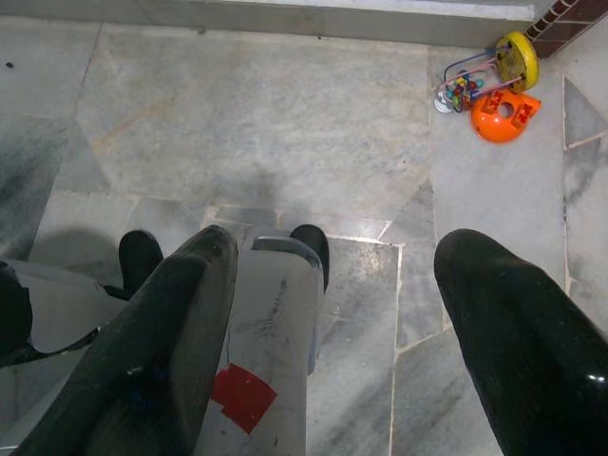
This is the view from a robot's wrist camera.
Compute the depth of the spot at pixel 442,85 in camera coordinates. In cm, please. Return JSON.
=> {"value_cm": 63.3}
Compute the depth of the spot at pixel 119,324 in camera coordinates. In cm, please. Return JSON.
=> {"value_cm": 6.1}
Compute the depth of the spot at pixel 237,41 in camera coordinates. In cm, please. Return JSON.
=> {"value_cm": 66.0}
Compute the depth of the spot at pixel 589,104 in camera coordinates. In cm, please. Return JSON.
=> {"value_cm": 62.7}
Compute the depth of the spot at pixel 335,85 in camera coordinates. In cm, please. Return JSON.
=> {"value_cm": 64.9}
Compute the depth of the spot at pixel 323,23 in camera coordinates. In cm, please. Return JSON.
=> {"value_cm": 61.3}
